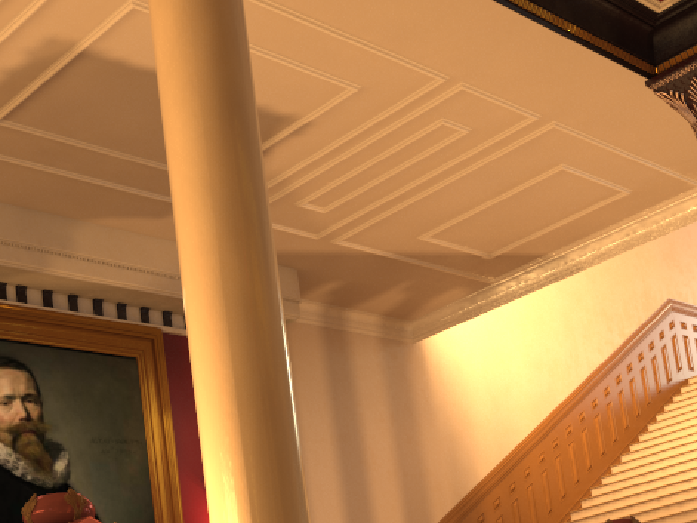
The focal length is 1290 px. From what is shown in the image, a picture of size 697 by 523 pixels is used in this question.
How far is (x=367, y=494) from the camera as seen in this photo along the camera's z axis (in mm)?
12232

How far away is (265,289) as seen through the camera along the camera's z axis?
461 cm

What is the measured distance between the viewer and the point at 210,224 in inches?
183

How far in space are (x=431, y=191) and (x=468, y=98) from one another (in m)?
1.38

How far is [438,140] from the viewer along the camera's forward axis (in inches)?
384

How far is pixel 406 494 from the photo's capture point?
1263 centimetres

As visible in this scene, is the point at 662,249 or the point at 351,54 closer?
the point at 351,54

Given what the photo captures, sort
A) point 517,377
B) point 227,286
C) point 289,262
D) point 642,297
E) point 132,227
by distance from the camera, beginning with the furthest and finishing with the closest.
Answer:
point 642,297, point 517,377, point 289,262, point 132,227, point 227,286

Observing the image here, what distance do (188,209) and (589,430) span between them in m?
11.4

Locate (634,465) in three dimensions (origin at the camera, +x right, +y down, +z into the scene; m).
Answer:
(3.44, 2.39, 15.18)

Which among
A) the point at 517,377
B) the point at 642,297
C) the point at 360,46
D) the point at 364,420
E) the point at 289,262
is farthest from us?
the point at 642,297

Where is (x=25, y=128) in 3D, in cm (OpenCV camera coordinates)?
(-209, -82, 872)

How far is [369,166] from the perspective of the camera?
32.6 feet

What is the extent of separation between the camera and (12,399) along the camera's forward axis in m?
9.53

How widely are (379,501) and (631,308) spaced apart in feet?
19.7

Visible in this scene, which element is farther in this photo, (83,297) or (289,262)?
(289,262)

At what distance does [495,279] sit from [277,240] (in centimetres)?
259

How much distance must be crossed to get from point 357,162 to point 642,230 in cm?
321

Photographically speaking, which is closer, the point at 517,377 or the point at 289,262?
the point at 289,262

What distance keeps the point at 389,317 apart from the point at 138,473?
12.9 feet

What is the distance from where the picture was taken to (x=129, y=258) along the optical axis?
10.3 m

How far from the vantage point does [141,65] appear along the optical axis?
827cm

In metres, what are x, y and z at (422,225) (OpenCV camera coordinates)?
(0.61, -0.28, 11.19)
